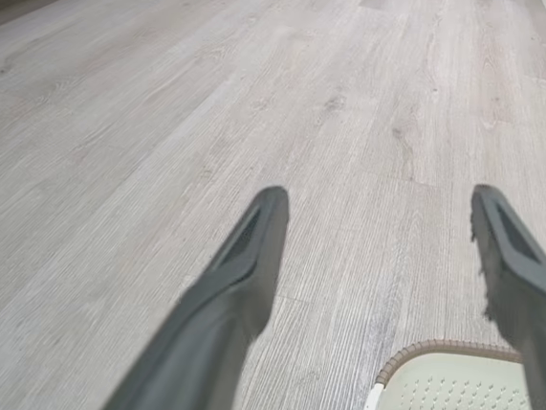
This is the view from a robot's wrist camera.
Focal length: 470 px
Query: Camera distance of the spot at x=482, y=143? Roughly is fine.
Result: 96 centimeters
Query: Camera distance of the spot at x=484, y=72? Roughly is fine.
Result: 122 centimeters
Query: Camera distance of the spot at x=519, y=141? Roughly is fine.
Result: 97 centimeters
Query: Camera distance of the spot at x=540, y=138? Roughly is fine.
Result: 98 centimeters
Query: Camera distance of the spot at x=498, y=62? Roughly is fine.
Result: 128 centimeters
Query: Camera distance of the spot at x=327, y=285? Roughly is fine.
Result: 70 centimeters
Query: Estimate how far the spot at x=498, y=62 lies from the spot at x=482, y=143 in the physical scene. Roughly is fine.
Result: 48 centimeters
